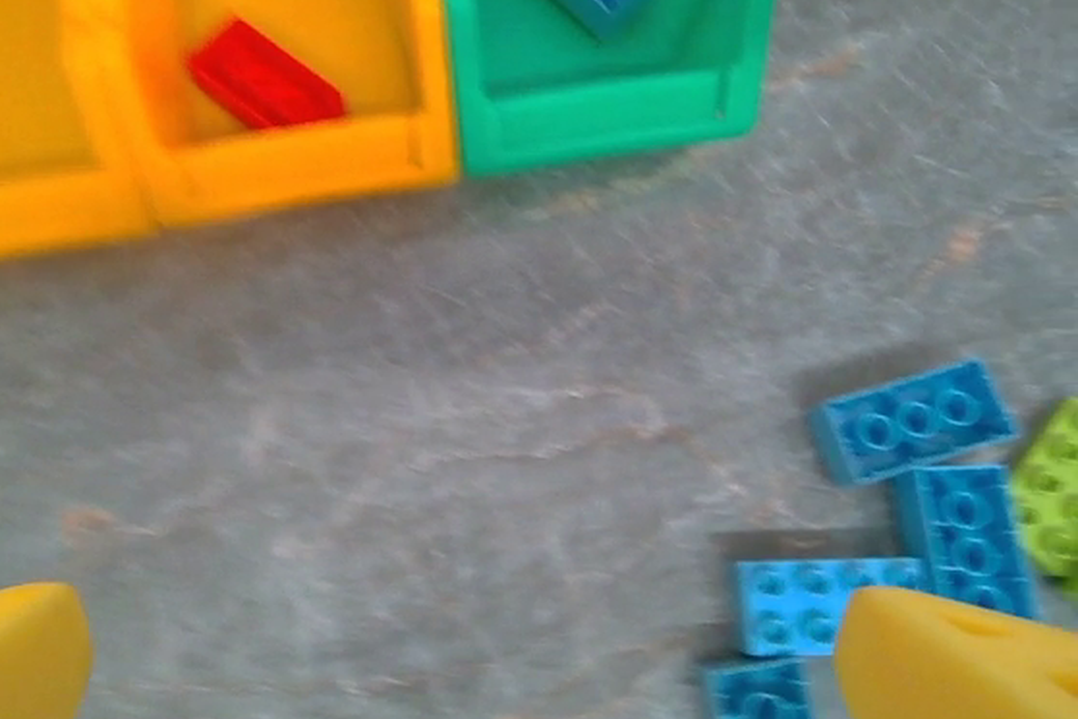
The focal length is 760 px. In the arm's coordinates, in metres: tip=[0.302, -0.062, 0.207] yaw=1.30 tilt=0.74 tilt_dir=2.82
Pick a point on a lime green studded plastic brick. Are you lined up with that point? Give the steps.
Lime green studded plastic brick: pixel (1046, 474)
Where the gripper would land if lowered vertically: (443, 584)
Offset right in the picture ≈ 0.227 m
Offset up in the picture ≈ 0.037 m
Picture right, in the arm's axes = (cos(yaw), sin(yaw)) = (cos(1.30), sin(1.30)) = (0.267, 0.964)
Picture up, in the arm's axes = (-sin(yaw), cos(yaw)) = (-0.964, 0.267)
Move = offset right × picture right + offset up × picture up = 0.227 × (0.267, 0.964) + 0.037 × (-0.964, 0.267) = (0.025, 0.229) m
Target = tip + move = (0.302, -0.062) + (0.025, 0.229) = (0.327, 0.167) m
Length of the move = √(0.025² + 0.229²) = 0.230 m
Lined up (within 0.02 m)? 0.230 ≥ 0.02, so no
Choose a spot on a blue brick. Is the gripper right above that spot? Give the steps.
Blue brick: pixel (878, 433)
Where the gripper would land if lowered vertically: (443, 584)
Offset right in the picture ≈ 0.163 m
Offset up in the picture ≈ 0.052 m
Picture right, in the arm's axes = (cos(yaw), sin(yaw)) = (cos(1.30), sin(1.30)) = (0.267, 0.964)
Picture up, in the arm's axes = (-sin(yaw), cos(yaw)) = (-0.964, 0.267)
Move = offset right × picture right + offset up × picture up = 0.163 × (0.267, 0.964) + 0.052 × (-0.964, 0.267) = (-0.007, 0.171) m
Target = tip + move = (0.302, -0.062) + (-0.007, 0.171) = (0.295, 0.109) m
Length of the move = √((-0.007)² + 0.171²) = 0.171 m
Lined up (within 0.02 m)? 0.171 ≥ 0.02, so no
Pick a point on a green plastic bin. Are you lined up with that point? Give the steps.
Green plastic bin: pixel (547, 95)
Where the gripper would land if lowered vertically: (443, 584)
Offset right in the picture ≈ 0.041 m
Offset up in the picture ≈ 0.178 m
Picture right, in the arm's axes = (cos(yaw), sin(yaw)) = (cos(1.30), sin(1.30)) = (0.267, 0.964)
Picture up, in the arm's axes = (-sin(yaw), cos(yaw)) = (-0.964, 0.267)
Move = offset right × picture right + offset up × picture up = 0.041 × (0.267, 0.964) + 0.178 × (-0.964, 0.267) = (-0.161, 0.087) m
Target = tip + move = (0.302, -0.062) + (-0.161, 0.087) = (0.141, 0.025) m
Length of the move = √((-0.161)² + 0.087²) = 0.183 m
Lined up (within 0.02 m)? 0.183 ≥ 0.02, so no
